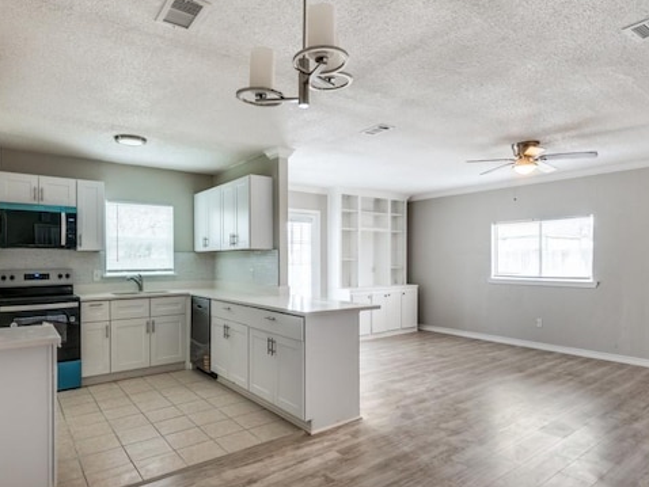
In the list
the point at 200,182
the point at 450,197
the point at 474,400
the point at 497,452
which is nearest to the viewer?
the point at 497,452

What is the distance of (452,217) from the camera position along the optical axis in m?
7.67

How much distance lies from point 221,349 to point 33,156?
297 centimetres

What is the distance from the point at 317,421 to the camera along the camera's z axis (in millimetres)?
3189

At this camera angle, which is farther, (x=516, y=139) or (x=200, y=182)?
(x=200, y=182)

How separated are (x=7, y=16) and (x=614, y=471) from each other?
14.2 ft

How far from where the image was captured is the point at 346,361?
342cm

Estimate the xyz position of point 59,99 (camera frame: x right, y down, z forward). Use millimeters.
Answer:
(-2003, -1080, 3103)

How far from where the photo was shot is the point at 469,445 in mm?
3035

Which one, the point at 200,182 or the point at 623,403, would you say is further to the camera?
the point at 200,182

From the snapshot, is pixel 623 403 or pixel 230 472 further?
pixel 623 403

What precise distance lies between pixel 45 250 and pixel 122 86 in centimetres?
259

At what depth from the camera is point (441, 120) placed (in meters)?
3.84

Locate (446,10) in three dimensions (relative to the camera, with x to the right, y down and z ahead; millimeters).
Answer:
(579, -1127, 2161)

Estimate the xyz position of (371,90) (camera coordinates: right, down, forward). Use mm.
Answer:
(326, -1100, 3147)

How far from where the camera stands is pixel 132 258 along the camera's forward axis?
516 centimetres

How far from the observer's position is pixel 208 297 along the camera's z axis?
447 centimetres

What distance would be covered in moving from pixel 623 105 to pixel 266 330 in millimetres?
3353

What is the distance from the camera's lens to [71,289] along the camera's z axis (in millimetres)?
4432

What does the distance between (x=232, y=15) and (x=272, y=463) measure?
2.62 m

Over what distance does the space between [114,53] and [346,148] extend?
2.73m

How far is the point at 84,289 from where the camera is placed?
4749mm

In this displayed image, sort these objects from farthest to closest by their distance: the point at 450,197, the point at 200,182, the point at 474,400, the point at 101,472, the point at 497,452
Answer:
the point at 450,197 → the point at 200,182 → the point at 474,400 → the point at 497,452 → the point at 101,472
